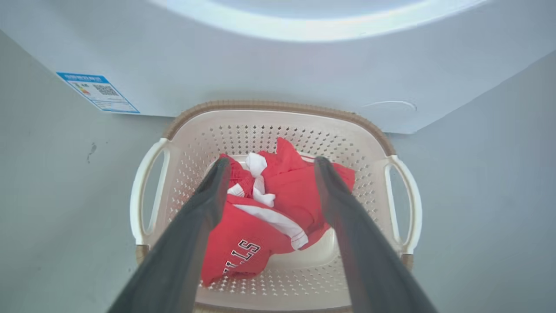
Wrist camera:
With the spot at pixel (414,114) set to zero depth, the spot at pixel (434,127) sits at 132 millimetres.
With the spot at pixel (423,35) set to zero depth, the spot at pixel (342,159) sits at 141 millimetres.
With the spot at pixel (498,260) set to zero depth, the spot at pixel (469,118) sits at 118 millimetres.
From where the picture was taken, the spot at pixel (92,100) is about 355 millimetres away.
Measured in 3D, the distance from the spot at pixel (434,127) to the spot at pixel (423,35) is 369 millimetres.
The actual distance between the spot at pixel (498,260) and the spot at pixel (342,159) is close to 399 millimetres.
